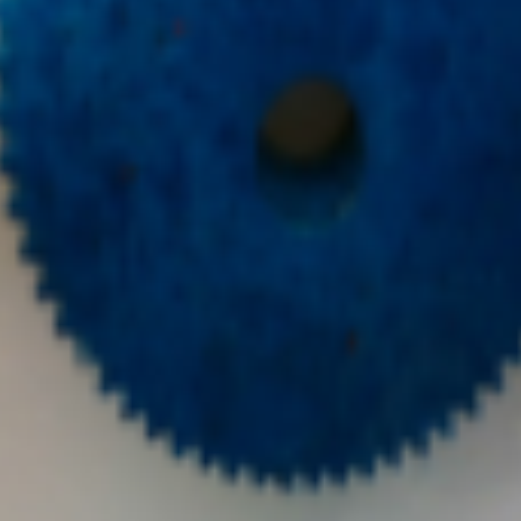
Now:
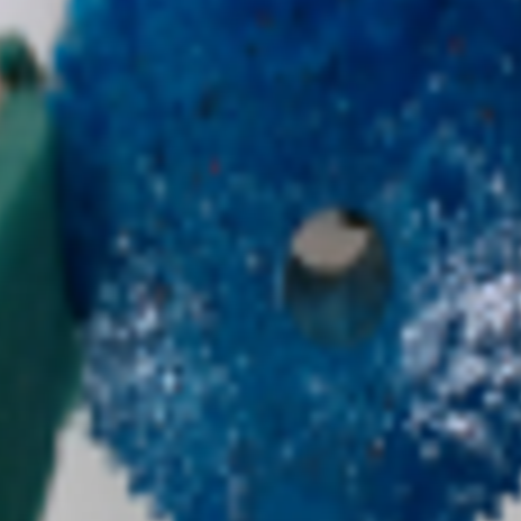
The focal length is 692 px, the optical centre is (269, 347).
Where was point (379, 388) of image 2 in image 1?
moved
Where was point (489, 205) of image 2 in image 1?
moved
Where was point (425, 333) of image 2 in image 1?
moved
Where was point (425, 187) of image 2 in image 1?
moved
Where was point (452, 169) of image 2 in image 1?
moved
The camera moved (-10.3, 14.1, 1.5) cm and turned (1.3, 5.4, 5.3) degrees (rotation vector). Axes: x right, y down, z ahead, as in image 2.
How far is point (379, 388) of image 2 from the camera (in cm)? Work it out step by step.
Same point in image 1: it moved, so can't triangulate
Estimated depth ≈ 10.6 cm
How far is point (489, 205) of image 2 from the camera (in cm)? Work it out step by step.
Same point in image 1: it moved, so can't triangulate
Estimated depth ≈ 9.2 cm
